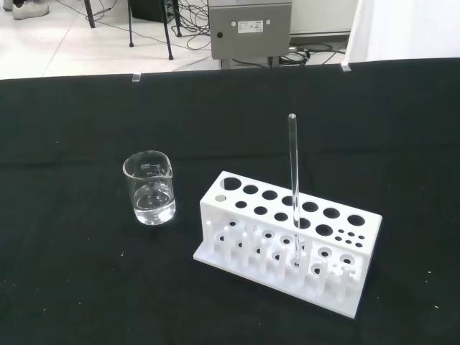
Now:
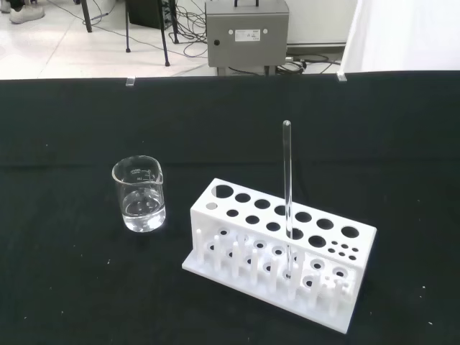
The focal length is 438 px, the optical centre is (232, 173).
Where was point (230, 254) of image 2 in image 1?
[239, 245]
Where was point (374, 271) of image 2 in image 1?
[380, 258]
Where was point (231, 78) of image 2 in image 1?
[235, 71]
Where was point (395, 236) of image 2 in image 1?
[401, 223]
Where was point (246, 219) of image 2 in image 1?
[255, 210]
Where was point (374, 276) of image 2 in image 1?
[381, 262]
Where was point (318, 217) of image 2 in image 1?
[325, 206]
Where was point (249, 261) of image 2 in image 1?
[258, 251]
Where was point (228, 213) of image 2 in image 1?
[236, 204]
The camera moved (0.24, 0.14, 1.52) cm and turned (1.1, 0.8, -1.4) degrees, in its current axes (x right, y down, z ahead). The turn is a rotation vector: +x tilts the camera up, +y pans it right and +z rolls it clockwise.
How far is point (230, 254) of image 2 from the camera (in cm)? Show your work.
Same point in image 1: (239, 245)
Lens distortion: small
Corrected for the turn = (239, 245) rotated by (-1.1, -0.8, 1.4) degrees = (231, 254)
Parallax in x = 231 - 230 = 1 px, too small to triangulate
Depth: about 60.2 cm
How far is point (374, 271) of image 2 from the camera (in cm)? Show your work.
Same point in image 1: (380, 258)
Lens distortion: small
Corrected for the turn = (380, 258) rotated by (-1.1, -0.8, 1.4) degrees = (372, 270)
Parallax in x = 372 - 374 = -2 px, too small to triangulate
Depth: about 60.9 cm
